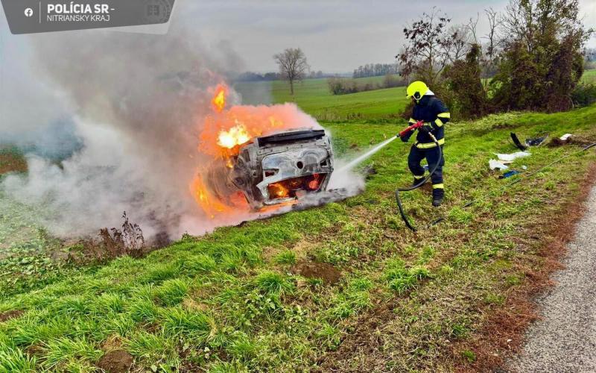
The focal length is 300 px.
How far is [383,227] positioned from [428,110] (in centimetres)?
269

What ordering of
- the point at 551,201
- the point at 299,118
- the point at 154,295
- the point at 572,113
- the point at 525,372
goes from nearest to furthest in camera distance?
the point at 525,372 < the point at 154,295 < the point at 551,201 < the point at 299,118 < the point at 572,113

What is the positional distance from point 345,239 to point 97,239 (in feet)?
19.3

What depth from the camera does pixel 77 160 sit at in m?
14.4

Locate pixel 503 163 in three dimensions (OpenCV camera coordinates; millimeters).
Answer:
(6416, -710, 9523)

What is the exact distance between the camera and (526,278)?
12.4ft

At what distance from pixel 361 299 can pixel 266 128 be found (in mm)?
5734

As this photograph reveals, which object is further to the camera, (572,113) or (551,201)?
(572,113)

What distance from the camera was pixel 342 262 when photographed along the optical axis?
15.0 feet

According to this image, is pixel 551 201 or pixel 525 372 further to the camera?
pixel 551 201

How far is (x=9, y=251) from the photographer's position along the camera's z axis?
6.55 meters

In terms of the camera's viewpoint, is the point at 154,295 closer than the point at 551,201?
Yes

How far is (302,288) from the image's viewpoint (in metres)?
3.98

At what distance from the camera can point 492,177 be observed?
332 inches

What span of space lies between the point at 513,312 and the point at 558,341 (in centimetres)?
43

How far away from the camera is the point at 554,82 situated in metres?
21.2

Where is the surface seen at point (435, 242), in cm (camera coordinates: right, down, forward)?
(227, 93, 504)

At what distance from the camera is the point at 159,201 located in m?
9.52

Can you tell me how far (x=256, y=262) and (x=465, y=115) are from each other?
2324cm

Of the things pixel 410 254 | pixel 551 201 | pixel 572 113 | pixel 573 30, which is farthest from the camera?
pixel 573 30

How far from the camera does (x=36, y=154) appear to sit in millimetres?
15250

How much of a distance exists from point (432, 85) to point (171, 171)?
21420 millimetres

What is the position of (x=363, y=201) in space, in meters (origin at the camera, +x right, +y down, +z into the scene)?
(1.54, 0.34, 7.21)
